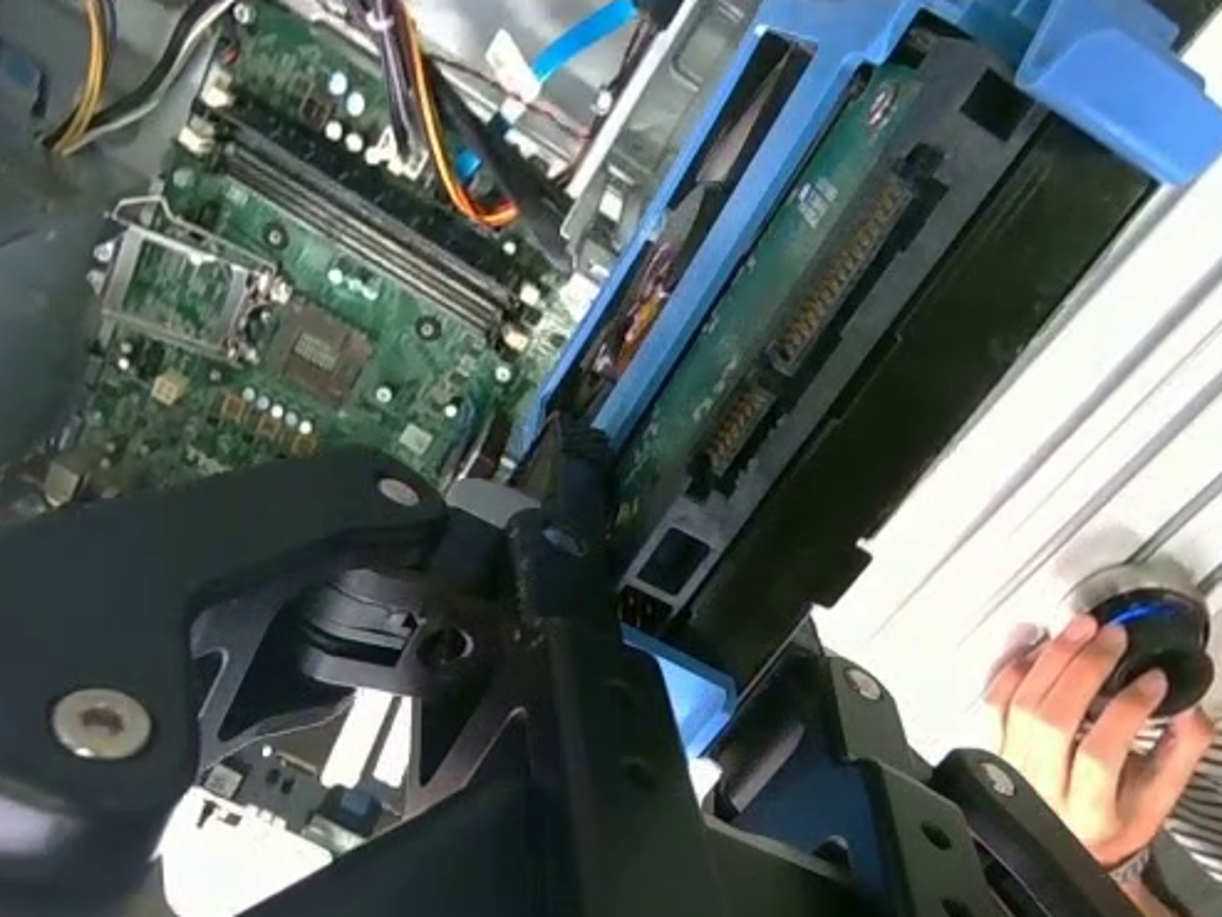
Input: the square chip at (320, 353) how wide
[A] 21 millimeters
[B] 40 millimeters
[C] 11 millimeters
Output: B
Input: Along the viewing direction, how far away is the square chip at (320, 353)?
[A] 448 millimeters
[B] 884 millimeters
Output: A
